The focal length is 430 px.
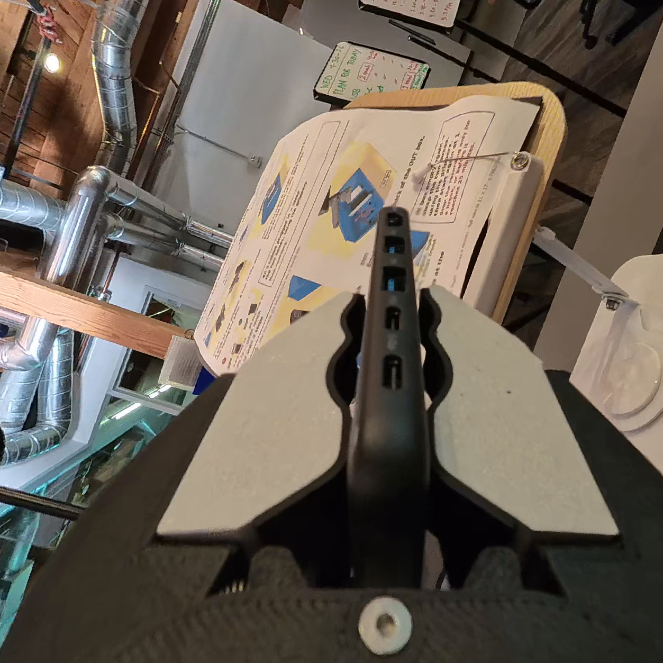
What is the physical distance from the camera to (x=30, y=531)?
4062mm

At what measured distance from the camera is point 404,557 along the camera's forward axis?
0.07 metres

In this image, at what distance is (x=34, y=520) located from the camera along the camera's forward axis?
13.236 ft

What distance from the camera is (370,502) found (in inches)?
2.53

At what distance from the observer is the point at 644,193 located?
0.39 m

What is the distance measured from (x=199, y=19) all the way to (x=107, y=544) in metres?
5.20

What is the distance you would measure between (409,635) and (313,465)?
0.03 meters

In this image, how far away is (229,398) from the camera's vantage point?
89 millimetres

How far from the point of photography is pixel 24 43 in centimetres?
316.1

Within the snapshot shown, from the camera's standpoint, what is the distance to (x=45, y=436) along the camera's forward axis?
3365 millimetres

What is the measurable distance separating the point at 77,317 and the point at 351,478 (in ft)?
9.57

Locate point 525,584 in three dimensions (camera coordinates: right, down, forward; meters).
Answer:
(0.029, 0.037, 0.060)

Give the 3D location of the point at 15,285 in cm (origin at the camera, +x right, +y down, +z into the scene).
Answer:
(-167.5, -24.8, 260.3)

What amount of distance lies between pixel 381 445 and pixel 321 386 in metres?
0.03

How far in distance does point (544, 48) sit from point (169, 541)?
4469mm

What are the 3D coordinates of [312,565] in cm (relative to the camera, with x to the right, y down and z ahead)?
(-0.2, 4.1, 7.6)

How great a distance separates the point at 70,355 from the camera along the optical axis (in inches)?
138.52
